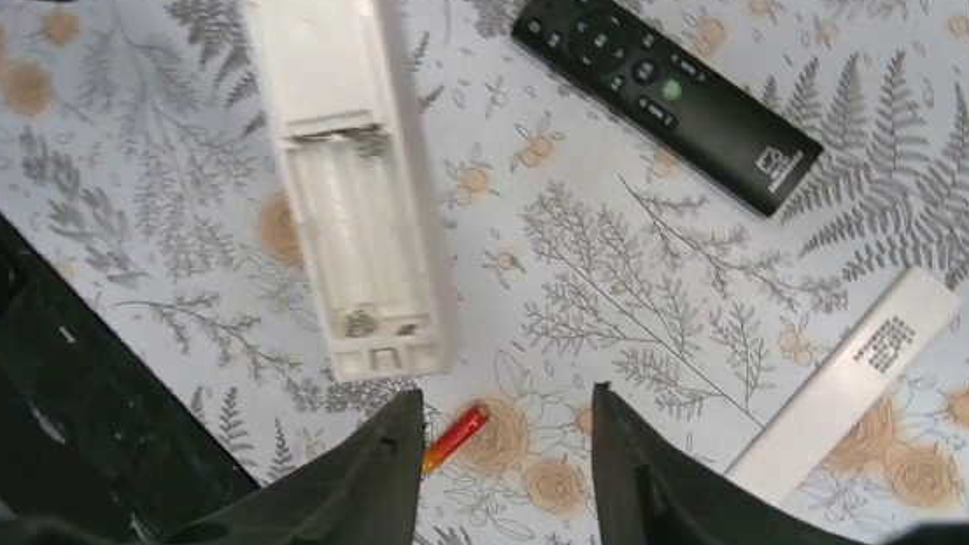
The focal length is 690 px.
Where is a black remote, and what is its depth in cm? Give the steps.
Location: (573, 28)
Edge pixels: (532, 0), (796, 182)
Apparent size = √((796 − 532)² + (182 − 0)²) = 321 px
True size ≈ 14.7 cm
Distance = focal length × true size ÷ apparent size = 690 × 14.7 ÷ 321 = 31.6 cm
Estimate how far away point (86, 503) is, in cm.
38.3
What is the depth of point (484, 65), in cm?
33.9
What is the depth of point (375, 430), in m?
0.117
